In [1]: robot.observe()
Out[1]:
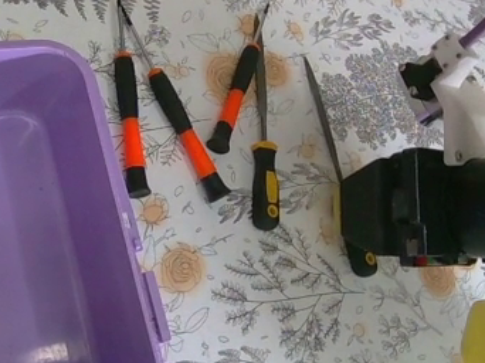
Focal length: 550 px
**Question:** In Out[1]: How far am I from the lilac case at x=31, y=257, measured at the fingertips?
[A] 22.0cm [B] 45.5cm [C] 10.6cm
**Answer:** A

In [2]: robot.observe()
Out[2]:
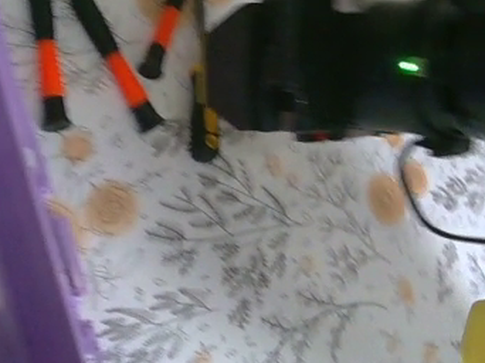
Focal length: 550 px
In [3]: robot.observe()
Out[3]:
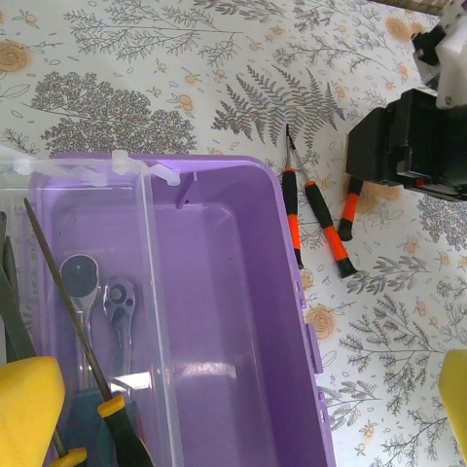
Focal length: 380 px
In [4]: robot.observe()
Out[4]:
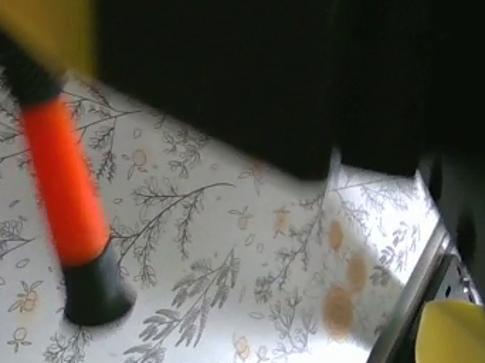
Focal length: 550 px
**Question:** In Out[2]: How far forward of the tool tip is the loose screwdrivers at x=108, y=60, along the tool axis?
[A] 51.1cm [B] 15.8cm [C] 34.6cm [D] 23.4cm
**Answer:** D

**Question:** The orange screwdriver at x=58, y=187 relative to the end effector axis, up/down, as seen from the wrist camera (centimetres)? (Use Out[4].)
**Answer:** Up by 1.8cm.

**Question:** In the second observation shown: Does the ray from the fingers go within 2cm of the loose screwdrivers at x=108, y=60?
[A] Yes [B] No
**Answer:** B

